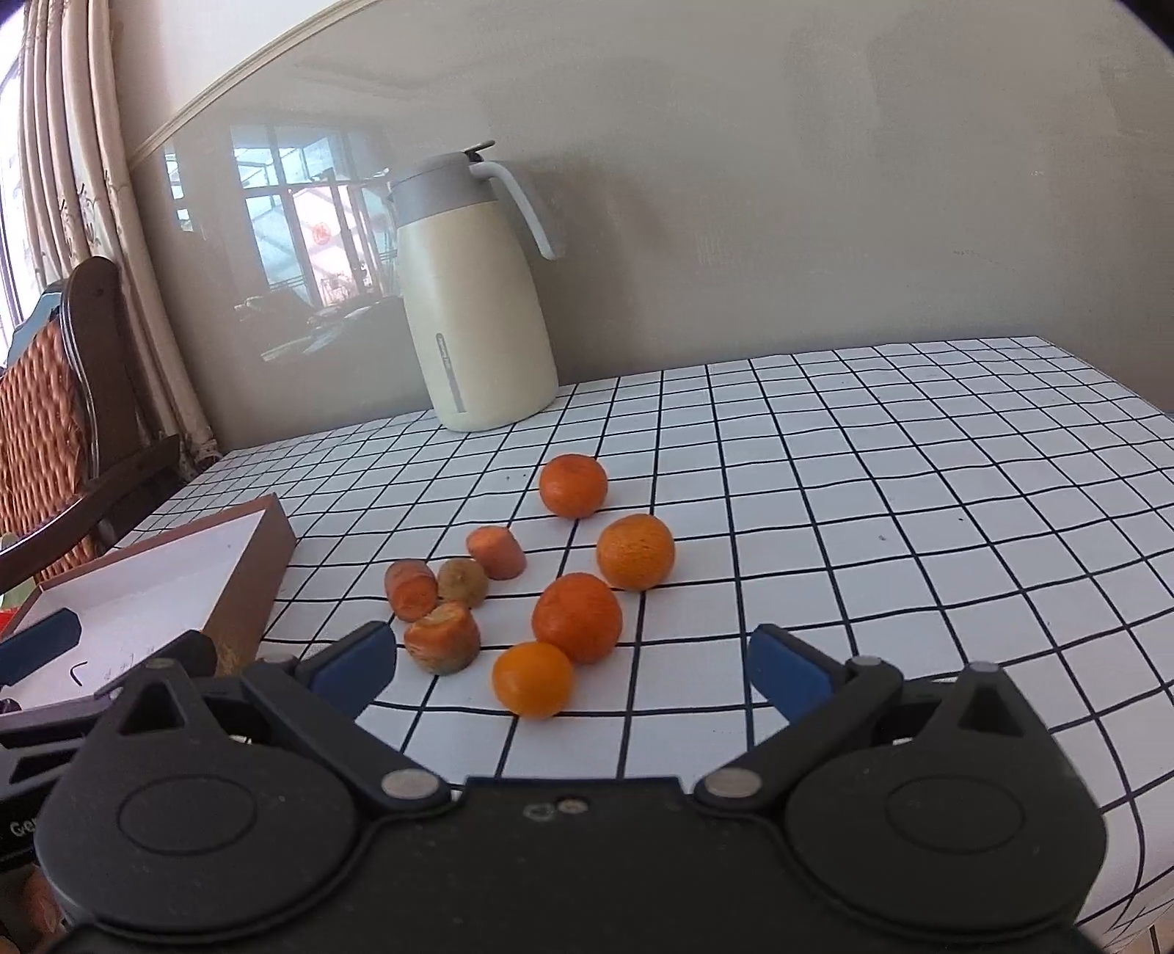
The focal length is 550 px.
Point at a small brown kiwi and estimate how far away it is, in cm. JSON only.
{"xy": [462, 581], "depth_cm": 28.0}
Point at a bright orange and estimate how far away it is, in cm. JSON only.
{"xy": [577, 614], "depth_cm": 22.0}
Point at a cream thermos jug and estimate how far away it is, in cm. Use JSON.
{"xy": [467, 286], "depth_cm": 46.6}
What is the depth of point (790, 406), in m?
0.42
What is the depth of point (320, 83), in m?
0.48
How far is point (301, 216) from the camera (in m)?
0.58
